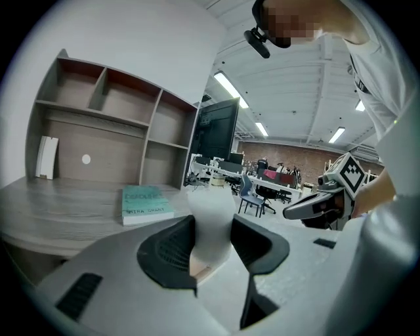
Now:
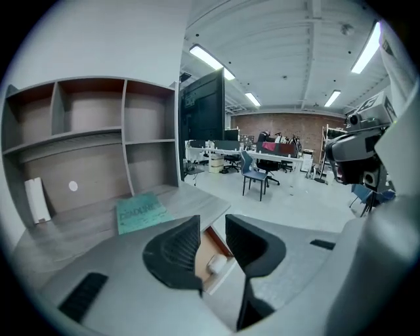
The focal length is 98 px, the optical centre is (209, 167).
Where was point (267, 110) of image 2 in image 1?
[273, 141]
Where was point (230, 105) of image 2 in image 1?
[240, 131]
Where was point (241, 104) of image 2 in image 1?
[251, 131]
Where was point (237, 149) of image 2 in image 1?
[239, 173]
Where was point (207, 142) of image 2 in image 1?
[211, 161]
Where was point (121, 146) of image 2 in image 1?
[142, 140]
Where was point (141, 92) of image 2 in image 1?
[170, 103]
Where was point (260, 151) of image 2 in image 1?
[260, 178]
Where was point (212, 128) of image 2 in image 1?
[220, 147]
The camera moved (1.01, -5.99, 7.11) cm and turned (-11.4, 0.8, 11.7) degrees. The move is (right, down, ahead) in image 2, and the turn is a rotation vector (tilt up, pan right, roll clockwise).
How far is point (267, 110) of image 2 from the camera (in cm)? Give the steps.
Same point in image 1: (273, 141)
Lens distortion: too large to triangulate
Depth: about 383.0 cm
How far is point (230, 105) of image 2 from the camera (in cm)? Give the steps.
Same point in image 1: (240, 131)
Lens distortion: too large to triangulate
Depth: about 384.3 cm
